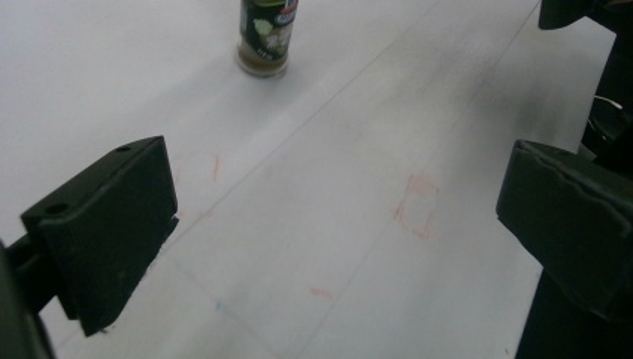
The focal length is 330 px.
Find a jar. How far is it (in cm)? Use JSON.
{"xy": [264, 41], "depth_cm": 22.0}
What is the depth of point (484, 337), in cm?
19.8
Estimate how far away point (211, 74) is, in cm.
24.1
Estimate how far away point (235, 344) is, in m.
0.164
